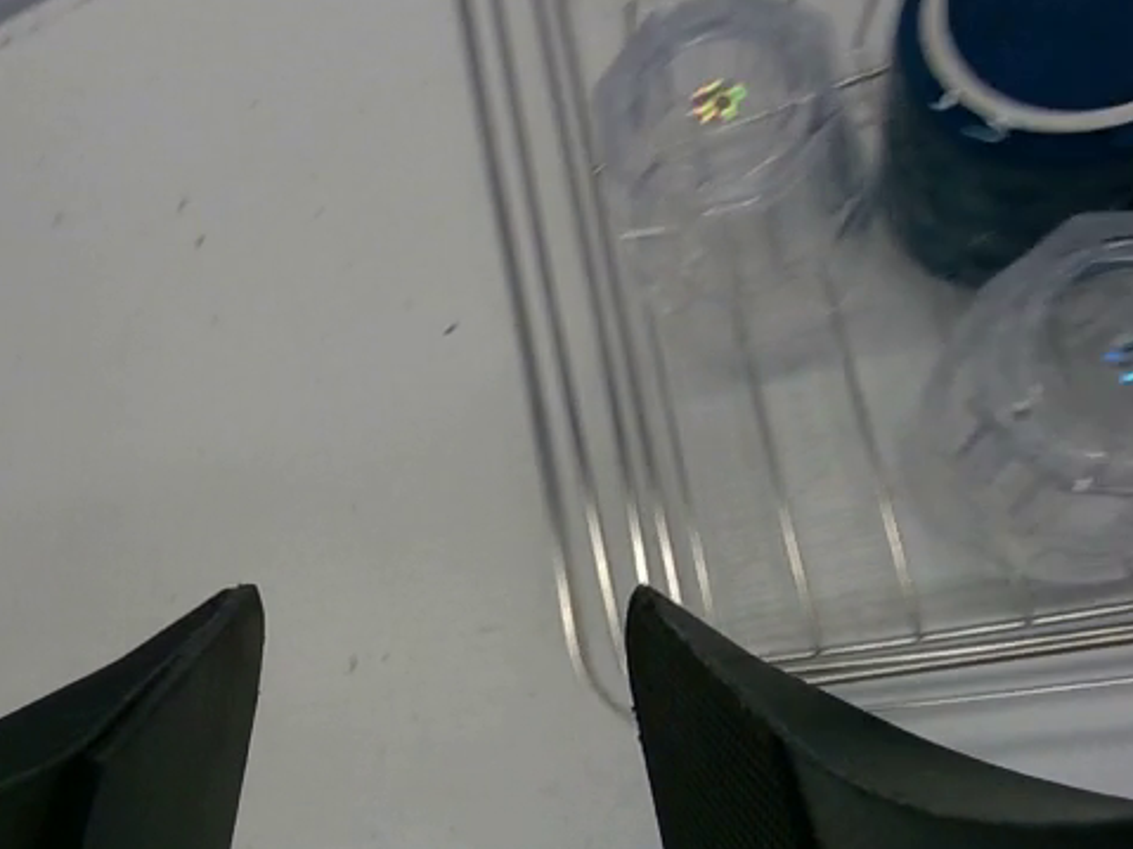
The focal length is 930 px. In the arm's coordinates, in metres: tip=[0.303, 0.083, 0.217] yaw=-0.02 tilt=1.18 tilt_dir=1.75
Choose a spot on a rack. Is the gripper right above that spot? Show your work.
Rack: pixel (729, 483)
Going straight down, the gripper lands at: (694, 666)
Offset right in the image ≈ 0.017 m
Offset up in the image ≈ 0.064 m
Image right, in the arm's axes = (cos(yaw), sin(yaw)) = (cos(-0.02), sin(-0.02)) = (1.000, -0.020)
Image up, in the arm's axes = (-sin(yaw), cos(yaw)) = (0.020, 1.000)
Move = offset right * image right + offset up * image up = 0.017 * (1.000, -0.020) + 0.064 * (0.020, 1.000) = (0.018, 0.064) m
Target = tip + move = (0.303, 0.083) + (0.018, 0.064) = (0.321, 0.147) m
Distance to move = sqrt(0.018^2 + 0.064^2) = 0.066 m
Lined up (within 0.02 m)? 0.066 >= 0.02, so no
